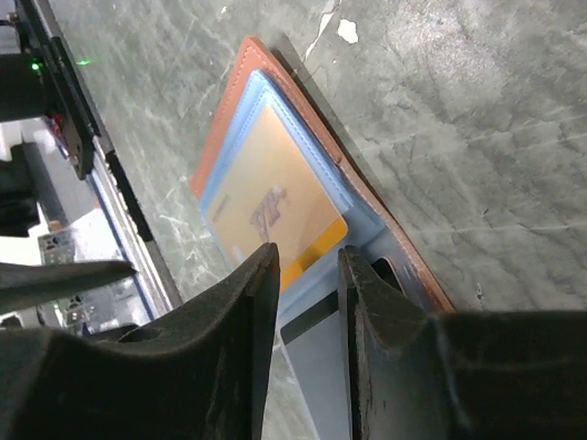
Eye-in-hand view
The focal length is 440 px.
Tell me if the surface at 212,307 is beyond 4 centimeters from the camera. Yes
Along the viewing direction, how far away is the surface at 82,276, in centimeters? 14
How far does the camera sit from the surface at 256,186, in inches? 7
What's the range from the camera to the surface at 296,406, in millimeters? 233
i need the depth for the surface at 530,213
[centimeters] 10
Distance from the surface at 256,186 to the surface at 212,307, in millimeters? 87
